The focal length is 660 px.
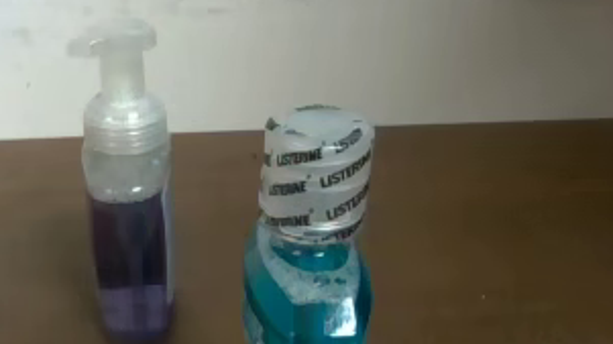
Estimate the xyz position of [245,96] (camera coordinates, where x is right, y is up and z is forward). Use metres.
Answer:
(-0.060, 0.071, 0.630)

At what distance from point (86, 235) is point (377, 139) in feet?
0.979

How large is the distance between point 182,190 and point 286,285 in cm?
34.7

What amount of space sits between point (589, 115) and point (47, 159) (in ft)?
1.776

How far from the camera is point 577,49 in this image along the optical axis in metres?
0.691

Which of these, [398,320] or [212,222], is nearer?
[398,320]

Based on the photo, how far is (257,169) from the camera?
56.3 cm

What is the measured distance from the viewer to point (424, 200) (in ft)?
1.761

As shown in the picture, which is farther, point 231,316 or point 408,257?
point 408,257

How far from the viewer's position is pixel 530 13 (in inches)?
26.03

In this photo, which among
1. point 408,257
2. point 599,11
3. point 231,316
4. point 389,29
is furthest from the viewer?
point 599,11

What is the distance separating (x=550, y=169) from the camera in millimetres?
606

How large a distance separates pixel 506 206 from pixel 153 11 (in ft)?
1.090

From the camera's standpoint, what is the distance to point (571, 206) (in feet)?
1.788

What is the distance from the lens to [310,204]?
182mm

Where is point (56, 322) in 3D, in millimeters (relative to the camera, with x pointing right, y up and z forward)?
(-145, -87, 363)

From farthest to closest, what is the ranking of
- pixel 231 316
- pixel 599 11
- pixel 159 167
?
pixel 599 11
pixel 231 316
pixel 159 167

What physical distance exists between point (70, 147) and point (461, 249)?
346 mm

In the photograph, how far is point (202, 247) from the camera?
45.0 centimetres

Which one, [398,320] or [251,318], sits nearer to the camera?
[251,318]

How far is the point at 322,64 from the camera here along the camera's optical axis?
63.4 cm

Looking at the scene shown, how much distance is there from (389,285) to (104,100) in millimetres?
216

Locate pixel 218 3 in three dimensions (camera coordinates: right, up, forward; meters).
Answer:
(-0.078, 0.148, 0.584)
